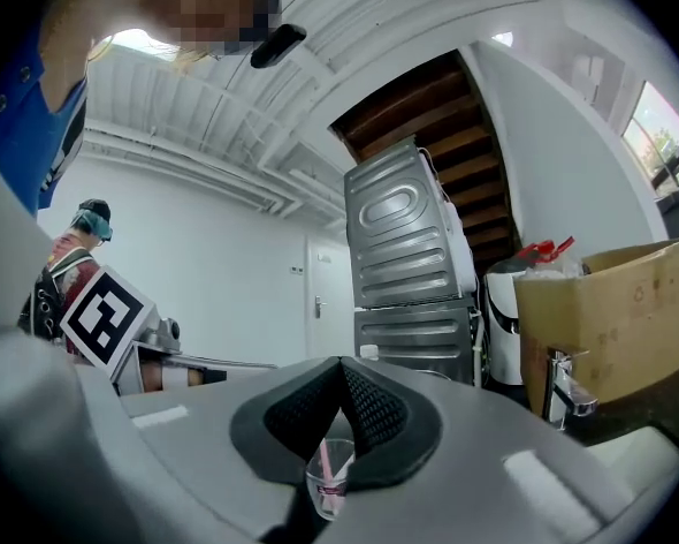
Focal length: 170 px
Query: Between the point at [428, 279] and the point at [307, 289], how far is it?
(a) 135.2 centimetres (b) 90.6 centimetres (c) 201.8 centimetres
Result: c
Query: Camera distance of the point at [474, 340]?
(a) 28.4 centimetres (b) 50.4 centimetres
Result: b
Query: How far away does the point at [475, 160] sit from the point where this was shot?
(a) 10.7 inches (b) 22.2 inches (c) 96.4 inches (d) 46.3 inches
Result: d
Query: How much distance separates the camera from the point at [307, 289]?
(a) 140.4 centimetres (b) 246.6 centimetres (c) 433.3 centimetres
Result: b
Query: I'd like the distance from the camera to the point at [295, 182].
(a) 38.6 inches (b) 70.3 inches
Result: b
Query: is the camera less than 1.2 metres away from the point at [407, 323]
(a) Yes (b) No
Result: a
